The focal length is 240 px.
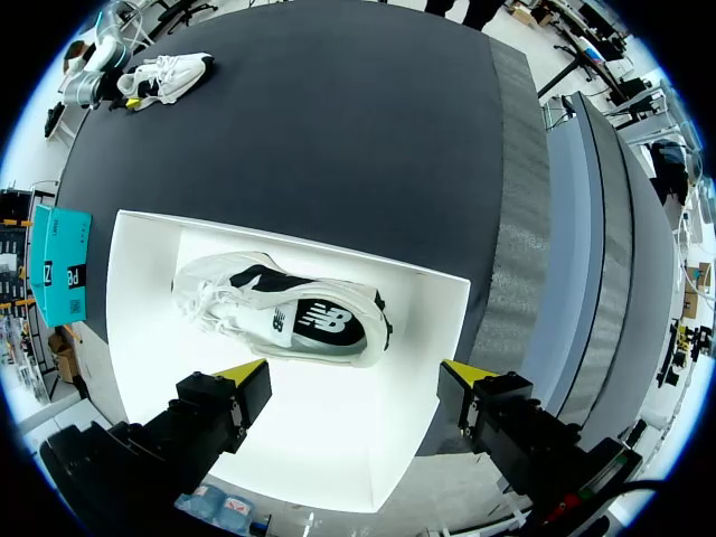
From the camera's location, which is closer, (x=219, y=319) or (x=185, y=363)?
(x=219, y=319)

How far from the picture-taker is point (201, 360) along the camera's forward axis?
307 mm

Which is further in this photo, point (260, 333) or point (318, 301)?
point (318, 301)

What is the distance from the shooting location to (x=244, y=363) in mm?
308

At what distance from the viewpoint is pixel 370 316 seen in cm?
20.8

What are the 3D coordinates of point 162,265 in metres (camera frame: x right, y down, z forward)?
(-0.291, -0.013, 0.269)

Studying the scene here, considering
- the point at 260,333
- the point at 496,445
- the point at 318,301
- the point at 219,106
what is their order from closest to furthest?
the point at 496,445 → the point at 260,333 → the point at 318,301 → the point at 219,106

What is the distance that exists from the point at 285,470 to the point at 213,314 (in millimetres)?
267

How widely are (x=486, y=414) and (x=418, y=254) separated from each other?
265mm

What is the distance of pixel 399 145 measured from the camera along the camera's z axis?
0.302 meters

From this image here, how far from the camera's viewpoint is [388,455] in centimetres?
22.8

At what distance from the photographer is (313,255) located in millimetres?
306

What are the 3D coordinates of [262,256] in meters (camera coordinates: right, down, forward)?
(-0.123, -0.023, 0.293)

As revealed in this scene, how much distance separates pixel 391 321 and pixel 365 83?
38.1 centimetres

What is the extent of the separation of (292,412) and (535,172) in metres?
0.583

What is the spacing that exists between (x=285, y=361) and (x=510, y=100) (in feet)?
2.072

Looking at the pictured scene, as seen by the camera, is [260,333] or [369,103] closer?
[260,333]

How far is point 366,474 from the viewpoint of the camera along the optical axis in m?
0.256

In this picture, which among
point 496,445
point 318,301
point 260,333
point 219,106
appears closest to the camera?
point 496,445

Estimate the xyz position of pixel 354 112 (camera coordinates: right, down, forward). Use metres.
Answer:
(-0.003, -0.246, 0.299)

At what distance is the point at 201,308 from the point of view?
0.224 m

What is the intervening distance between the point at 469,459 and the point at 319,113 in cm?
69.3

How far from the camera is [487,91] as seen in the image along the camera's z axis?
29.8 centimetres
